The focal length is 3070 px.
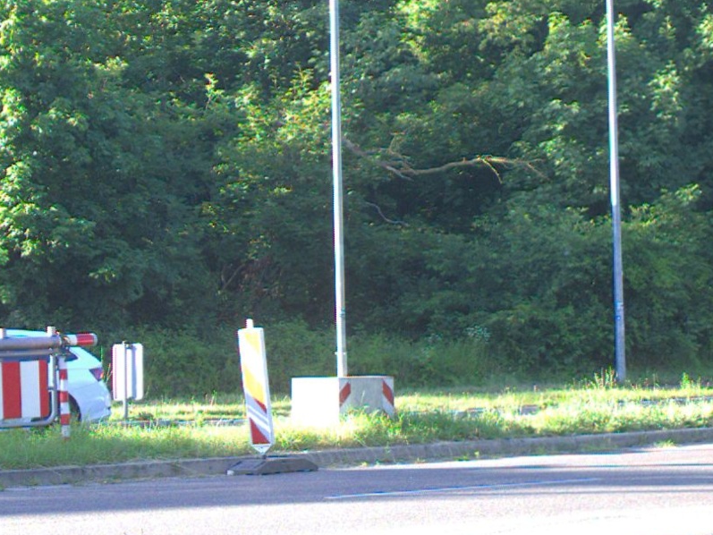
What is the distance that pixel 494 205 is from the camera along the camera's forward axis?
7004 cm

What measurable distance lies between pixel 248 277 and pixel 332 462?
33302mm

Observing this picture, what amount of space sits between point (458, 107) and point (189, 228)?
7.91 meters

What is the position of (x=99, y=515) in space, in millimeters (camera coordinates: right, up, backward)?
(-1845, -1777, -21962)

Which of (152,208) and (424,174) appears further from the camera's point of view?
(424,174)

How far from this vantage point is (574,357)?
59547 millimetres

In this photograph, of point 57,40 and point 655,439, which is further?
point 57,40

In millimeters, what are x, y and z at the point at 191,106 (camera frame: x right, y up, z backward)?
(-3595, 3514, -66989)

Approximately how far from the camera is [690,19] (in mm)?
66721

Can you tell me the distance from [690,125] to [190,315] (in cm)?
1123

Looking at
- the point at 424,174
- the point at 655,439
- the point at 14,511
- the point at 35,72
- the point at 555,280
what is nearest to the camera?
the point at 14,511

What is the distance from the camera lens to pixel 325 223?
5995cm

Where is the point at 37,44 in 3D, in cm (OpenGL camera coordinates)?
(-576, 401, -5515)

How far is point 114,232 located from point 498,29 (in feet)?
43.3

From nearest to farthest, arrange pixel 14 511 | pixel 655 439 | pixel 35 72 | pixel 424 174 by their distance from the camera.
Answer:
pixel 14 511
pixel 655 439
pixel 35 72
pixel 424 174

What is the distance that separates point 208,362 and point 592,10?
609 inches

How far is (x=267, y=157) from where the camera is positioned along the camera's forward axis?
2533 inches

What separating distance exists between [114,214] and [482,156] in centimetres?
1812

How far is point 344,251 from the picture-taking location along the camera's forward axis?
198ft

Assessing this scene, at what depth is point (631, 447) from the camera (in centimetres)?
3009

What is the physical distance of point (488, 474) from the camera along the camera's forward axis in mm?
26312

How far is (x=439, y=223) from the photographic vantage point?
211 ft

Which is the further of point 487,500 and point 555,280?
point 555,280
